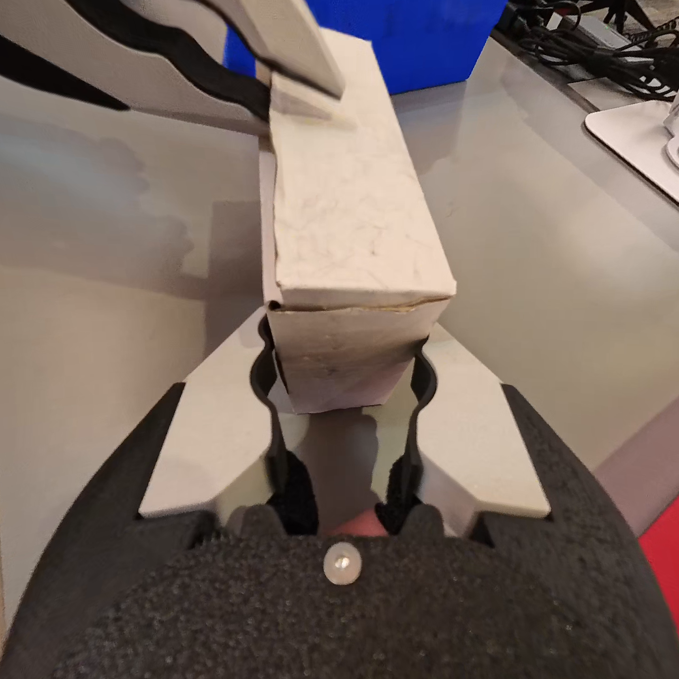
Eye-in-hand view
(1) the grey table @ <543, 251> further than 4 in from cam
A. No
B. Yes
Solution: B
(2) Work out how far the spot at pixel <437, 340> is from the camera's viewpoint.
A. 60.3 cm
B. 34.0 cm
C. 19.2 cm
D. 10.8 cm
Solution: D
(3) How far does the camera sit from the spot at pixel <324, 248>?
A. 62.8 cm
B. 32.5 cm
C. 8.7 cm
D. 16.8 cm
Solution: C
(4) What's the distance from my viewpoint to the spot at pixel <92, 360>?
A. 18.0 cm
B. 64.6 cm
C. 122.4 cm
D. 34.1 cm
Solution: A
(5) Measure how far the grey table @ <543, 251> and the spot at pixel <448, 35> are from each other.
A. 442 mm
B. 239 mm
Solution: B
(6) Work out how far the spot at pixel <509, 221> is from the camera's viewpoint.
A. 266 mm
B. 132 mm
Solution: A
